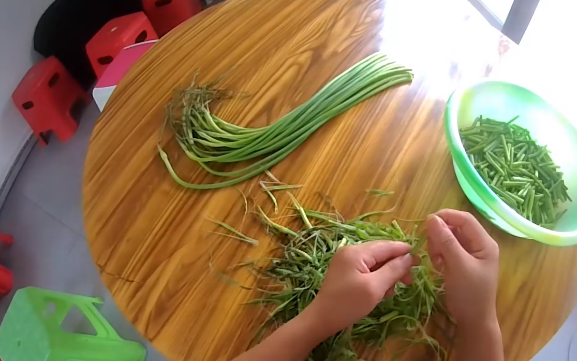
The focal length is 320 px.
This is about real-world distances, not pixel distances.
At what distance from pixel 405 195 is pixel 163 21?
5.807ft

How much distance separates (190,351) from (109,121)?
1.564 feet

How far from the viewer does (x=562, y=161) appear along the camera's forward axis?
41.2cm

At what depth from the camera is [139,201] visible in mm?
462

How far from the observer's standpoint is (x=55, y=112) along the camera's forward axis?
1349 millimetres

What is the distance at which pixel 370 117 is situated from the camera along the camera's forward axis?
514 millimetres

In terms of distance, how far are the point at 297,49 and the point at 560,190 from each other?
1.863ft

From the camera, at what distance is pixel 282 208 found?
0.430m

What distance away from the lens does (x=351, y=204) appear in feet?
1.411

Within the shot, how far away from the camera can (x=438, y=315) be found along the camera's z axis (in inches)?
13.23

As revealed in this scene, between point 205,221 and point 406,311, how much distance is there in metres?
0.294

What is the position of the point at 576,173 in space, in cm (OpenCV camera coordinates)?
(48.6, -4.2, 37.9)

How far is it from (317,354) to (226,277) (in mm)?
150

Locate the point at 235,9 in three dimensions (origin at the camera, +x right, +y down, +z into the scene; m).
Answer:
(-0.151, -0.464, 0.759)

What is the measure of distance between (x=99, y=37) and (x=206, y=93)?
3.988 feet

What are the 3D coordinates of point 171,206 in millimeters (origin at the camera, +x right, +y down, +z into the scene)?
(-176, 33, 452)

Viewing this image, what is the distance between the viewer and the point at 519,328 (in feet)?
1.021

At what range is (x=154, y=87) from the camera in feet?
1.977
